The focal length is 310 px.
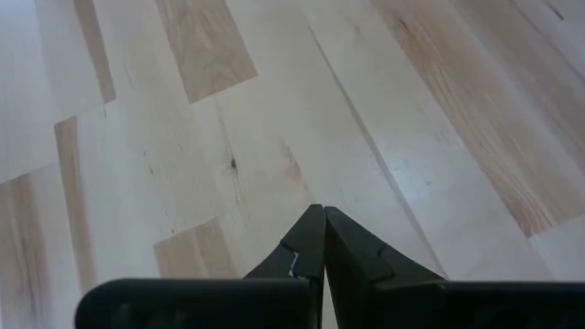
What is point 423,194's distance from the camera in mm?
159

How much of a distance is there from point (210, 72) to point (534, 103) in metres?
0.19

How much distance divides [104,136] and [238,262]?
0.12 meters

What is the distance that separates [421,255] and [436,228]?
16 mm

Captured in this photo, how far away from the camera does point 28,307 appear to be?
0.16m

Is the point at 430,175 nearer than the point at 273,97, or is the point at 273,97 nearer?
the point at 430,175

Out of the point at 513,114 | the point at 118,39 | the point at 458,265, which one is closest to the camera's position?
the point at 458,265

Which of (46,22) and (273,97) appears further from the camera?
(46,22)

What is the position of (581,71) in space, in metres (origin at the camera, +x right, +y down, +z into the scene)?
(0.163, -0.052, 0.170)

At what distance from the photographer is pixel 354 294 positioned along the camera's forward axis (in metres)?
0.07

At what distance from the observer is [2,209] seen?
18.1 centimetres

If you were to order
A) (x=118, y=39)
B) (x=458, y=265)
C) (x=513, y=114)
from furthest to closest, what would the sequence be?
(x=118, y=39)
(x=513, y=114)
(x=458, y=265)

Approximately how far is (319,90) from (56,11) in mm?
209

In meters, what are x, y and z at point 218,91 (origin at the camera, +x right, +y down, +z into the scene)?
(-0.046, -0.045, 0.191)

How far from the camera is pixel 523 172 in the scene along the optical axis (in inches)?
6.18

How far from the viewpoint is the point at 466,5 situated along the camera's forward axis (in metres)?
0.19

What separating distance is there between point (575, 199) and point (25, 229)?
11.64 inches

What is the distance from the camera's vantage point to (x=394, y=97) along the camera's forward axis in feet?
0.58

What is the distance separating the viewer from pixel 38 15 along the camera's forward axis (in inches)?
8.96

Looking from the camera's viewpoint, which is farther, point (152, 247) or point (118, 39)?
point (118, 39)

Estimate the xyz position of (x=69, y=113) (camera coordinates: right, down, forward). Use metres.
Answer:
(-0.144, -0.033, 0.197)

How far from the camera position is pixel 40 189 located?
0.18 m

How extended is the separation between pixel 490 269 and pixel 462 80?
0.341ft
